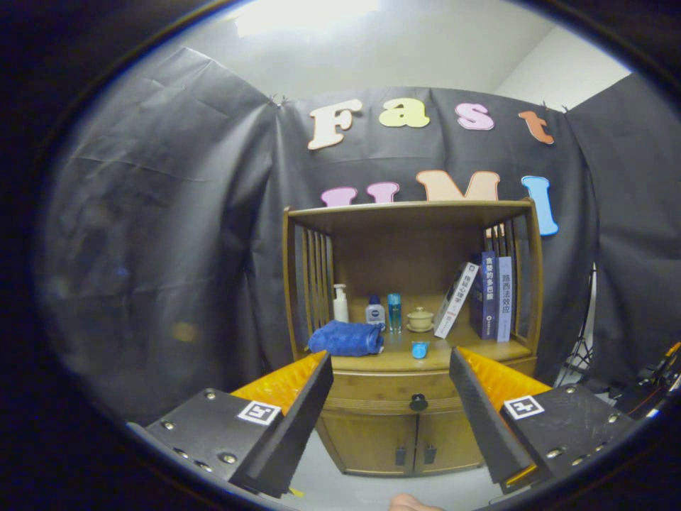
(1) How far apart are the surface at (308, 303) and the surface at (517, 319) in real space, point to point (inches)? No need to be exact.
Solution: 21
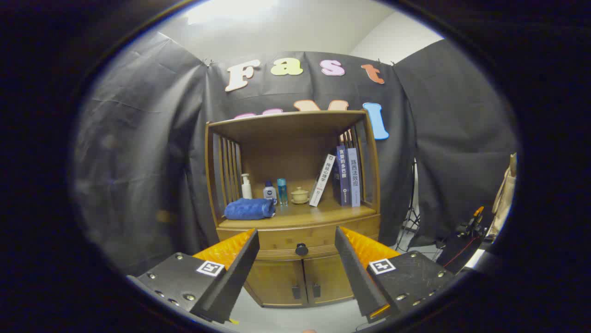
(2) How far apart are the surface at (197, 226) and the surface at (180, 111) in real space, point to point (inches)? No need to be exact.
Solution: 31
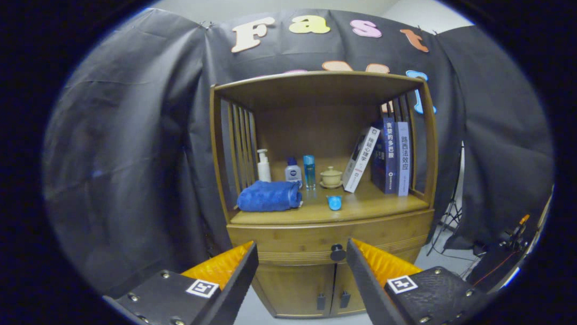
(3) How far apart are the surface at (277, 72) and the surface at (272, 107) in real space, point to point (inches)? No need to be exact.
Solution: 11
